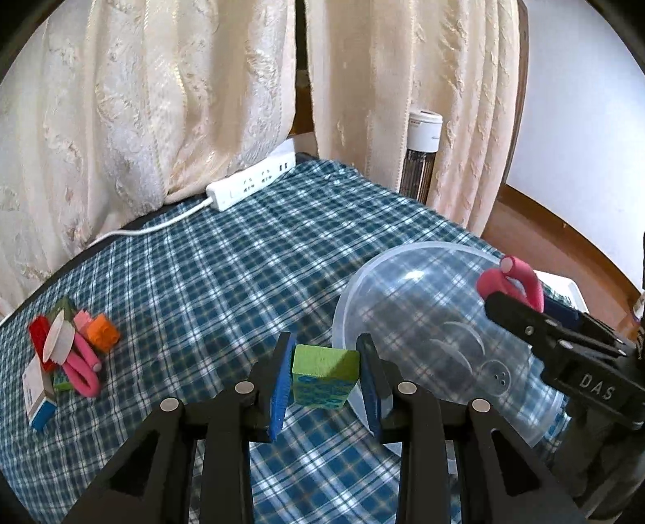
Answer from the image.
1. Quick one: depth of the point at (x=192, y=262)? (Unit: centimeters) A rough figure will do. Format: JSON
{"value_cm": 30}
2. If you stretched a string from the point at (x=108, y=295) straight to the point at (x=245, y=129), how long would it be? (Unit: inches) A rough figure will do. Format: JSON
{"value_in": 12}
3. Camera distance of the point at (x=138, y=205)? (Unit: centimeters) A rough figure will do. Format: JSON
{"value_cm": 36}
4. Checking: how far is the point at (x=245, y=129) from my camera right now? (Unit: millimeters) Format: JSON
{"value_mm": 331}
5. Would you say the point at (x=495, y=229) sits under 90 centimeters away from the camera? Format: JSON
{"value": false}
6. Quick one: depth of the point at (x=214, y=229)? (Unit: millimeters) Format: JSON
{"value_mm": 353}
